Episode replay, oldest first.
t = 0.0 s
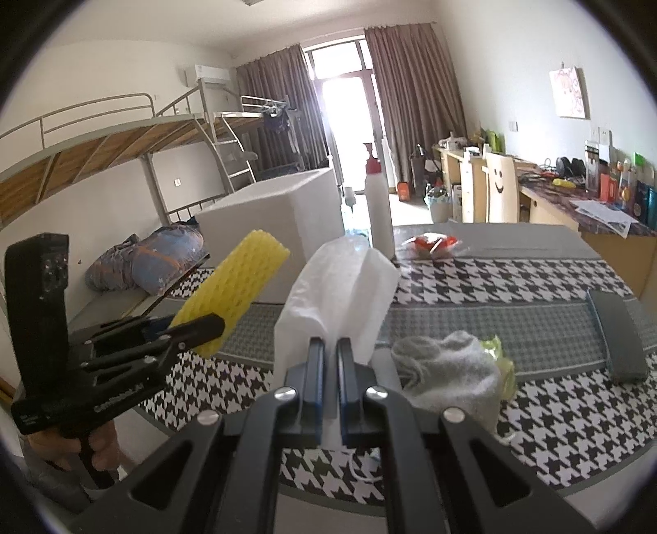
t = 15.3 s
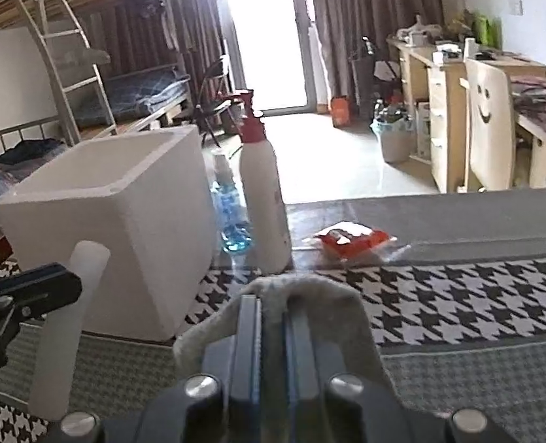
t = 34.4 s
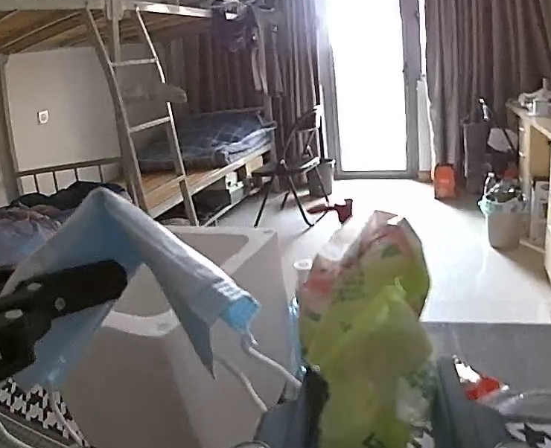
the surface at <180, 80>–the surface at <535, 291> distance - 3421 mm
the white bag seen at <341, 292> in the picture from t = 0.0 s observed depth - 132 mm
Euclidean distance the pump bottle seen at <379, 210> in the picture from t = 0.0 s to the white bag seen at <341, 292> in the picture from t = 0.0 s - 276 mm
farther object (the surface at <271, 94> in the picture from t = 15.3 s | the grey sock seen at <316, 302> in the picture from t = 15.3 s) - the surface at <271, 94> in the picture from t = 15.3 s
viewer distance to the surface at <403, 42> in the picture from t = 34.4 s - 3519 mm
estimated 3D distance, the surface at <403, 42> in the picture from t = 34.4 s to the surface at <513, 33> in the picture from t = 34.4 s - 923 mm
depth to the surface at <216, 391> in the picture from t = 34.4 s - 314 mm
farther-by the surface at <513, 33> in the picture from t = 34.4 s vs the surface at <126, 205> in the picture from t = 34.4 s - 2843 mm
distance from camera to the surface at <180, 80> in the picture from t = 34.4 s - 4021 mm
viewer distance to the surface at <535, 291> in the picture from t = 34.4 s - 1883 mm
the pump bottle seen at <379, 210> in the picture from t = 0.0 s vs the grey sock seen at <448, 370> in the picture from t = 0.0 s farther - the pump bottle
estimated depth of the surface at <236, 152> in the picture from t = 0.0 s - 1922 mm
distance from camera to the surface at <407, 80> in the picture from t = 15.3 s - 2512 mm
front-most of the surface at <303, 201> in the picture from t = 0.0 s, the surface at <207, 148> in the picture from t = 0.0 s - the surface at <303, 201> in the picture from t = 0.0 s
